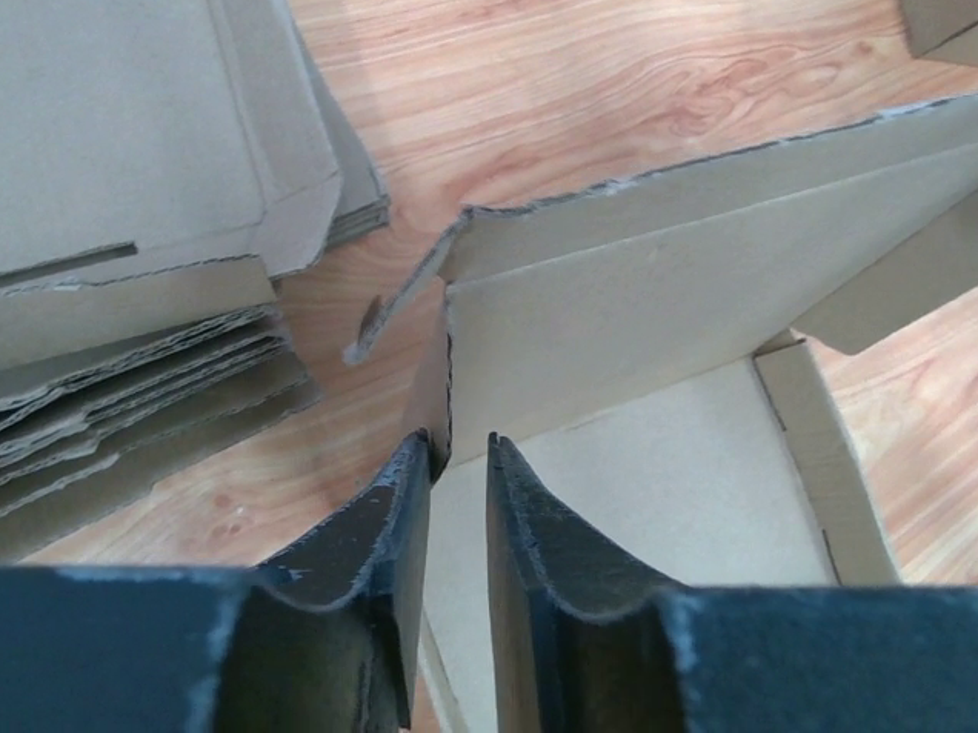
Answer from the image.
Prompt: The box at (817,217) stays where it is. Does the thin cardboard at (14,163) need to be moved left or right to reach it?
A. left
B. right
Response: B

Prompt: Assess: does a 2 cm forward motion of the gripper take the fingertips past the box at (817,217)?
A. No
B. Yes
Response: A

